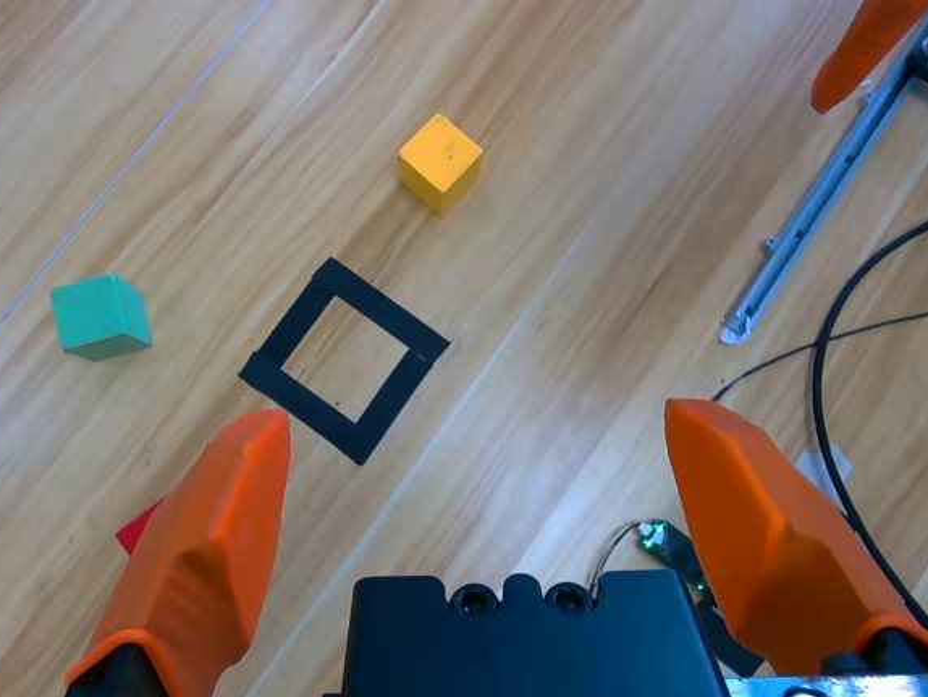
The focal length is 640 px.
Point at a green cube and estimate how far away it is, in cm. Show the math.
Location: (99, 316)
Edges: (58, 328), (146, 307)
Apparent size = sqrt((146 - 58)**2 + (328 - 307)**2) = 90 px
Actual size ~ 5.4 cm
Depth = focal length * actual size / apparent size = 640 * 5.4 / 90 = 38.4 cm
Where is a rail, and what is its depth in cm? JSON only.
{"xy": [830, 178], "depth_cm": 44.4}
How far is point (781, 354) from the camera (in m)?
0.434
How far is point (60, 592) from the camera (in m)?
0.405
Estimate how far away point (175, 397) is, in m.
0.422
